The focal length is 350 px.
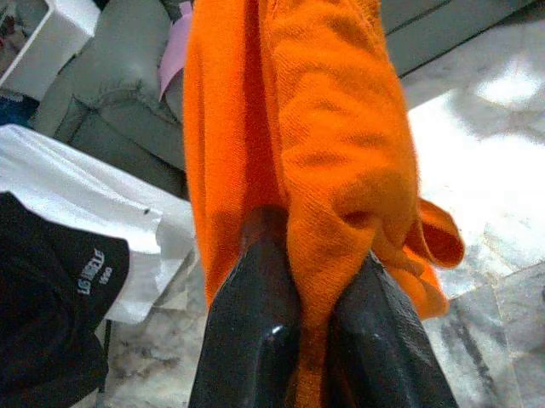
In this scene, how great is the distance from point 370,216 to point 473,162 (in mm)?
931

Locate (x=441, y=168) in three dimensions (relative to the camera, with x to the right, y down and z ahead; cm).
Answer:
(43.6, -9.4, 89.0)

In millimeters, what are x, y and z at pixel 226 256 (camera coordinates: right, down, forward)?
(-14, 15, 102)

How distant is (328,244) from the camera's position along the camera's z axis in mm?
60

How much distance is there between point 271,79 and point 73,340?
805 millimetres

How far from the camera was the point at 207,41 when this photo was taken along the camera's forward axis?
0.350 ft

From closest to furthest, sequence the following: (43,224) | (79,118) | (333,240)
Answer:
1. (333,240)
2. (43,224)
3. (79,118)

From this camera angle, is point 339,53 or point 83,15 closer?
point 339,53

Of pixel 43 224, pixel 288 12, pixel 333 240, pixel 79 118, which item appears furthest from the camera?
pixel 79 118

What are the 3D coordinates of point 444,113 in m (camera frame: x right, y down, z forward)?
(0.484, -0.259, 0.967)

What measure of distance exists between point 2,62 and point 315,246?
125.8 centimetres

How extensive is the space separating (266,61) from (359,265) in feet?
0.212

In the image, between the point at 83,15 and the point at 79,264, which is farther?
the point at 83,15

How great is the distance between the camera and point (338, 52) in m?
0.080

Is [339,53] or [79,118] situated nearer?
[339,53]

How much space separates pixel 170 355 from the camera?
3.217 ft

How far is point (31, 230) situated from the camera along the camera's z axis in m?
0.630

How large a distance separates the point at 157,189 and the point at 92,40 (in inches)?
19.62

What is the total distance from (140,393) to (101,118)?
2.595ft

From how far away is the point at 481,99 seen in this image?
3.041 ft

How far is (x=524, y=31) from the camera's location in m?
0.962

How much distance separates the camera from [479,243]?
2.496 feet

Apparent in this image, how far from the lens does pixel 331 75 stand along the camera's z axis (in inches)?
2.99
